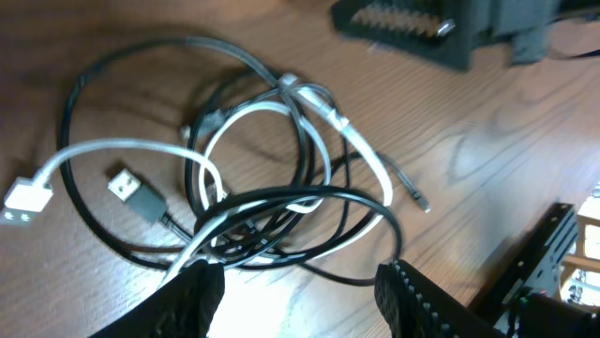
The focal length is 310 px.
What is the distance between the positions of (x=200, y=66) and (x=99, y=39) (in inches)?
2.13

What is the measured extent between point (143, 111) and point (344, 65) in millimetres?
156

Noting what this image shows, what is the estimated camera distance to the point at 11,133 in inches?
5.88

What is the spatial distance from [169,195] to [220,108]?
0.213 feet

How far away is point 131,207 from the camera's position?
0.178 m

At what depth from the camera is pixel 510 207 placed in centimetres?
40.6

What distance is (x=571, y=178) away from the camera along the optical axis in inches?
19.81

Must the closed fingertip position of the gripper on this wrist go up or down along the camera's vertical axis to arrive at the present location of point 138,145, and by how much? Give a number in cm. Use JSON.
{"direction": "up", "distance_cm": 4.7}

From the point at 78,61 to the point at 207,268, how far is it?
0.146 metres

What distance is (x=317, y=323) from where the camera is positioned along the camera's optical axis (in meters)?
0.254

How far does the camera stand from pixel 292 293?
0.784ft

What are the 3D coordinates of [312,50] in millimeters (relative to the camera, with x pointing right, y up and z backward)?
(8, 92, -234)

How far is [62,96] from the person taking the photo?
0.520ft

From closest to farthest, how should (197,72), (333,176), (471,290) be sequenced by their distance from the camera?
(197,72) → (333,176) → (471,290)

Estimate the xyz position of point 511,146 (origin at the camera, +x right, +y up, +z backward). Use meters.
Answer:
(0.276, 0.029, -0.398)

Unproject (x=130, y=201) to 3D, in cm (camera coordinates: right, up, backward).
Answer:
(-10.0, -1.9, -17.7)

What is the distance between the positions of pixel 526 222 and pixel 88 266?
51.4cm

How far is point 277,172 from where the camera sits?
22.6 centimetres

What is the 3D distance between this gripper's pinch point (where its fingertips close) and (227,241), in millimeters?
121

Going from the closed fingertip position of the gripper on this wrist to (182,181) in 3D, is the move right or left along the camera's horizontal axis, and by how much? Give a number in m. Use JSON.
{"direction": "left", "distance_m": 0.075}

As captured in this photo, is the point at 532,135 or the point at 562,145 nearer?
the point at 532,135

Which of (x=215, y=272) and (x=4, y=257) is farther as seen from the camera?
(x=4, y=257)

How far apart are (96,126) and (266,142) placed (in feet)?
0.338

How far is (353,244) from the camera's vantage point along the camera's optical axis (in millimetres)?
268

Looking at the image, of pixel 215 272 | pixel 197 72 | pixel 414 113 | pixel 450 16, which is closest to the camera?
pixel 215 272

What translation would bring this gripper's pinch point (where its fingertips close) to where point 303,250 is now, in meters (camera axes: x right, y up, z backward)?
(0.002, -0.029, -0.143)

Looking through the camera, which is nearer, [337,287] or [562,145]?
[337,287]
